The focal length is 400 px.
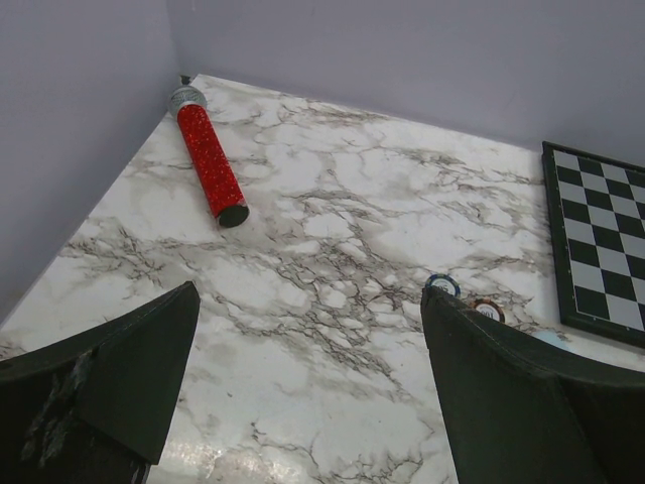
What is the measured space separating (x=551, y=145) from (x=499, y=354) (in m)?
0.620

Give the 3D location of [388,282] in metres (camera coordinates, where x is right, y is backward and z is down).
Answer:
(0.070, -0.436, 0.040)

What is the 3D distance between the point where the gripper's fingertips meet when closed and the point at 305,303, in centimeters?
26.3

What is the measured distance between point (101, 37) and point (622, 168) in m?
0.726

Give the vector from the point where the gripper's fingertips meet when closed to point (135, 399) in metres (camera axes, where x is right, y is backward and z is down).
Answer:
(-0.043, 0.048, 0.021)

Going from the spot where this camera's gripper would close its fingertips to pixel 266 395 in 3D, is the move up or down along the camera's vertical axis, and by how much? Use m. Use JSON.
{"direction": "down", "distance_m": 0.113}

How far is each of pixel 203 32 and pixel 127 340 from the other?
0.619 metres

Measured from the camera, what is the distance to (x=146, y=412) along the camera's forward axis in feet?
0.352

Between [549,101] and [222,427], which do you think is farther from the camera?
[549,101]

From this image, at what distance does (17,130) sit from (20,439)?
1.366 feet

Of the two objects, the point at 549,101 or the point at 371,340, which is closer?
the point at 371,340

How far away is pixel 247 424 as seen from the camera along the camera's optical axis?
0.334 meters

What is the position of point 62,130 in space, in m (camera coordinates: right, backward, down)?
(-0.287, -0.427, -0.127)

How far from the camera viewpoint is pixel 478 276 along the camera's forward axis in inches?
17.92

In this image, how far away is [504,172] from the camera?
575 mm

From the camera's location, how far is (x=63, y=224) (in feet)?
1.500

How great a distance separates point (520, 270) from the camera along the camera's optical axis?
0.468 metres

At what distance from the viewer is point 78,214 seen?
1.561ft

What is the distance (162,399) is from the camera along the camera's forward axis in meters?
0.118

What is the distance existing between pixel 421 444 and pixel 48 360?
331 millimetres

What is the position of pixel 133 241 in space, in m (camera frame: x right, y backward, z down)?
(-0.209, -0.429, -0.006)

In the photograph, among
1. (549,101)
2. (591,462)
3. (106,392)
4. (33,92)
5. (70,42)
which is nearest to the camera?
(591,462)

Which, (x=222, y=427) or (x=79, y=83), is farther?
(x=79, y=83)

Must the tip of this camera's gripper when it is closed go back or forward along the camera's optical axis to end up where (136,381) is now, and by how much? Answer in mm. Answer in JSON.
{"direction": "back", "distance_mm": 48}

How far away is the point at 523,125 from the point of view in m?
0.598

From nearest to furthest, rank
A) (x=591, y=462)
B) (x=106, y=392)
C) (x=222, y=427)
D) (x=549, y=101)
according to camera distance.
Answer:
1. (x=591, y=462)
2. (x=106, y=392)
3. (x=222, y=427)
4. (x=549, y=101)

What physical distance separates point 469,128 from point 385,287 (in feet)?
1.116
